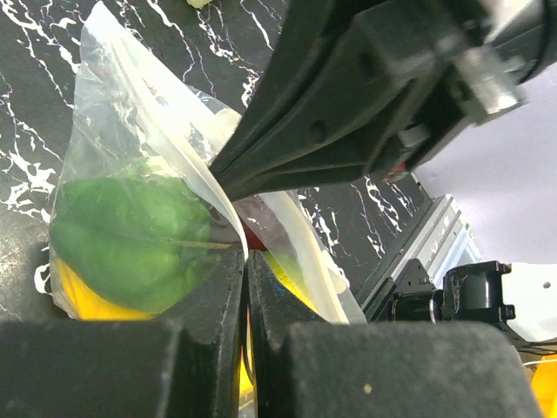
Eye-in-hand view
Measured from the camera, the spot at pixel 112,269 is 7.8in away.
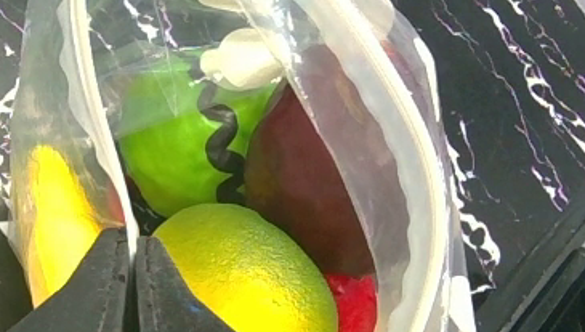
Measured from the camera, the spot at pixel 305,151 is 9.8in away.
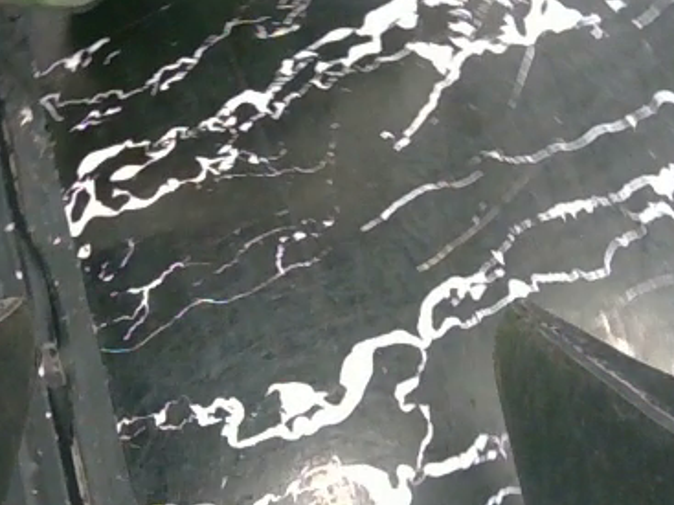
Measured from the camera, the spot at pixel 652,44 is 13.1in away.
